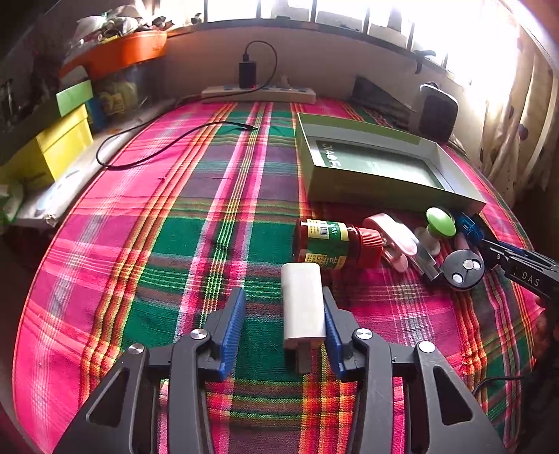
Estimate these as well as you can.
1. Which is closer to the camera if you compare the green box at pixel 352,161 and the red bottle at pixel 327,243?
red bottle
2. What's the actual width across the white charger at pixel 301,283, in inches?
0.7
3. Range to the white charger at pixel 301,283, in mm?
103
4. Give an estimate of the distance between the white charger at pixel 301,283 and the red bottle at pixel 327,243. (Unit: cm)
3.3
